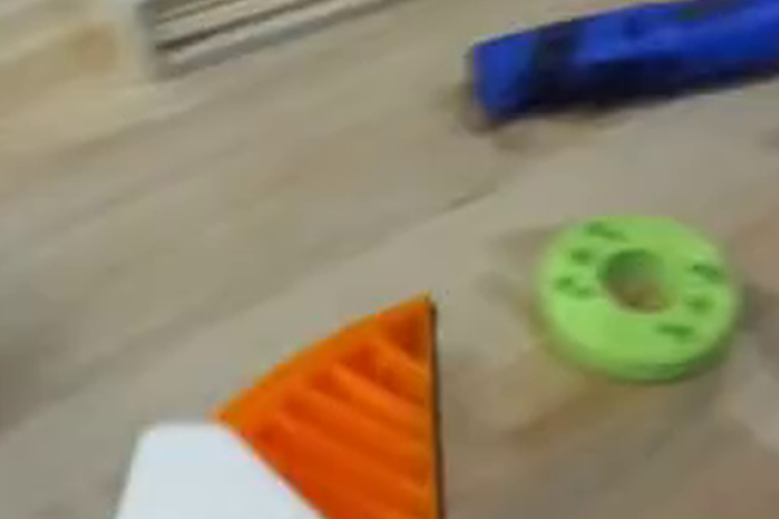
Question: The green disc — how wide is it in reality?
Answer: About 8.9 centimetres across.

